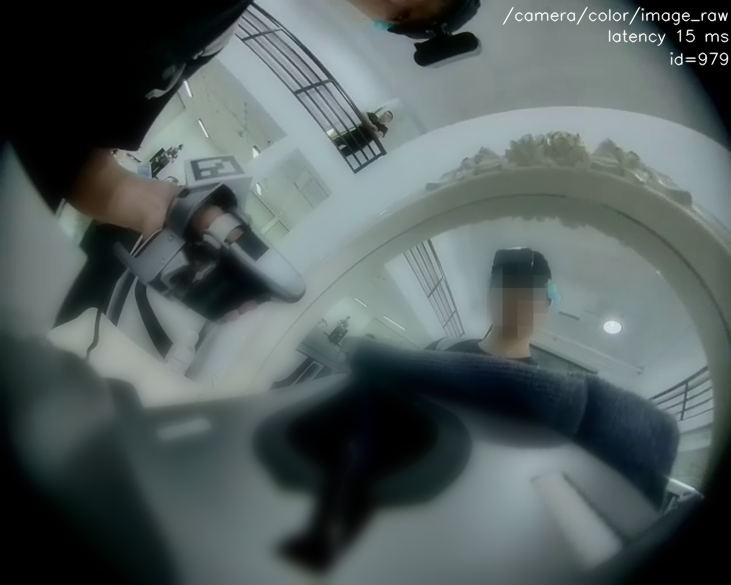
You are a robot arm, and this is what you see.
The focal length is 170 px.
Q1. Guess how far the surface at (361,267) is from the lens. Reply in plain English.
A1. Looks like 27.2 centimetres.

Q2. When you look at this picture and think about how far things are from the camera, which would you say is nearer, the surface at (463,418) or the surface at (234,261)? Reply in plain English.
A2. Should be the surface at (463,418).

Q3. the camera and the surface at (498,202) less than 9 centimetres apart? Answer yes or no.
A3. no

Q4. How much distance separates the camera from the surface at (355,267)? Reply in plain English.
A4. Its depth is about 27.0 centimetres.

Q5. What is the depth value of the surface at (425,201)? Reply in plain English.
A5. Depth: 21.9 centimetres.

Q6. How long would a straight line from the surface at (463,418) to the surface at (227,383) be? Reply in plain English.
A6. 31.5 centimetres

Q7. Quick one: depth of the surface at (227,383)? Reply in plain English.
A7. It's roughly 20.8 centimetres from the lens.

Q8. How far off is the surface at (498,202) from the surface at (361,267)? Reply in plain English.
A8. roughly 21.8 centimetres

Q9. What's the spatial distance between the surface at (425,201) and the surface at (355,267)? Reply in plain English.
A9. Roughly 14.2 centimetres.

